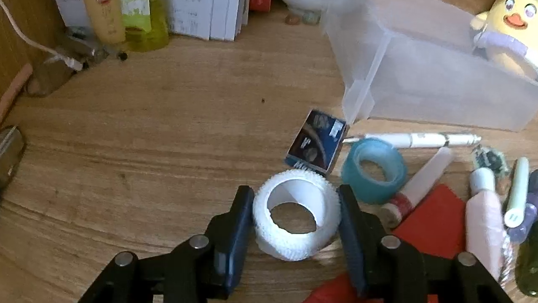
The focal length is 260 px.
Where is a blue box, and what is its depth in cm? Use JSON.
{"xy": [317, 146], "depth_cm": 16.4}
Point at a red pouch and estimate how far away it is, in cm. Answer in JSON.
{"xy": [422, 226], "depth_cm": 12.4}
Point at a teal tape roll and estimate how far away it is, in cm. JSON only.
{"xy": [373, 169], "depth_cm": 16.6}
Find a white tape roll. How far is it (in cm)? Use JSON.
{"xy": [291, 244], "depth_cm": 10.1}
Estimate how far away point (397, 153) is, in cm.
15.6
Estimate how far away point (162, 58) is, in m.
0.214
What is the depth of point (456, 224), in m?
0.129
